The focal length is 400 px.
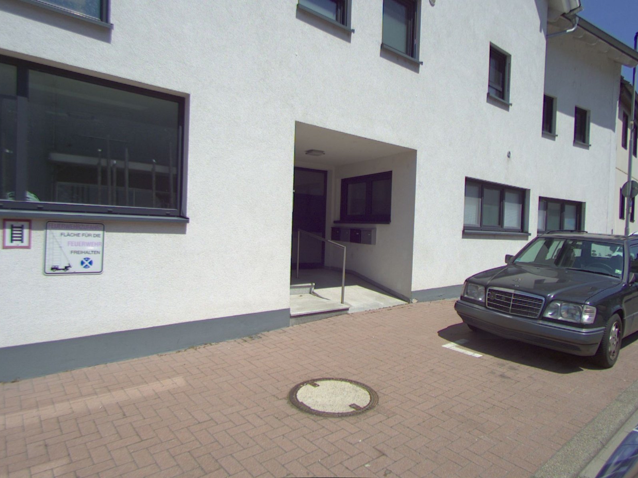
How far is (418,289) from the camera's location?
719cm

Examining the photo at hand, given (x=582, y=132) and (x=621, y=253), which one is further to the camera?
(x=582, y=132)

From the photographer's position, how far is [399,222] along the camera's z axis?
7.41 meters

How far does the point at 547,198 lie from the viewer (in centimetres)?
1165

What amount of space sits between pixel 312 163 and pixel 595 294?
20.3 ft

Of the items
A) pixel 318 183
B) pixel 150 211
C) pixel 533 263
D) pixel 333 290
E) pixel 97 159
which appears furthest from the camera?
pixel 318 183

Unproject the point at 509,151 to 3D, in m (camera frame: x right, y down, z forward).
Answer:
(4.41, -1.94, 9.03)

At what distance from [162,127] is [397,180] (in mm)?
4402

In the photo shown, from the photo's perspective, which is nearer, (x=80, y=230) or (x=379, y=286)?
(x=80, y=230)

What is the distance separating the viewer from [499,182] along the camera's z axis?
8967 millimetres

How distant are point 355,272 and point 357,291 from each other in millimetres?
1305

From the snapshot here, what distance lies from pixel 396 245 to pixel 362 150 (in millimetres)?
1851

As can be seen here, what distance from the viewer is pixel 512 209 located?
959cm

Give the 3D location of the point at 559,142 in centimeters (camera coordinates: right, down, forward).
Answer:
(714, -276, 1155)

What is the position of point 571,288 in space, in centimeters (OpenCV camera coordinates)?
(276, 52, 426)

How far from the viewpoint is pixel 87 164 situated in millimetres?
8274

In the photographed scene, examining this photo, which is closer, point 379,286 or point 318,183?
point 379,286

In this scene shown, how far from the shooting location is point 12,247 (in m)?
3.62

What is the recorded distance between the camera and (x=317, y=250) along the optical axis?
1005 cm

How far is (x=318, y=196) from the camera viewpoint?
9.43 m

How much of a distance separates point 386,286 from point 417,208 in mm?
1617

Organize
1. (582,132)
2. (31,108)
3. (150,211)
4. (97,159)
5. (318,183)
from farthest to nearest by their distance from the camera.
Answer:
(582,132) → (318,183) → (97,159) → (150,211) → (31,108)

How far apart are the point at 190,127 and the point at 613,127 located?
1459 centimetres
